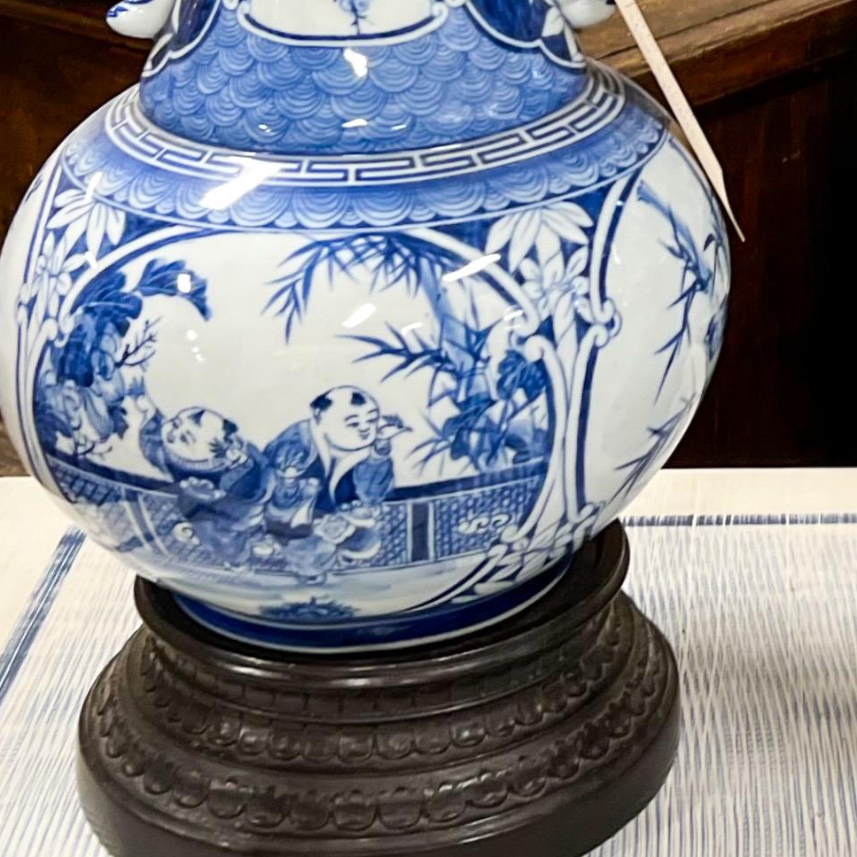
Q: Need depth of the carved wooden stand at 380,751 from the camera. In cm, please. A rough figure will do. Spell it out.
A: one hundred forty-three centimetres
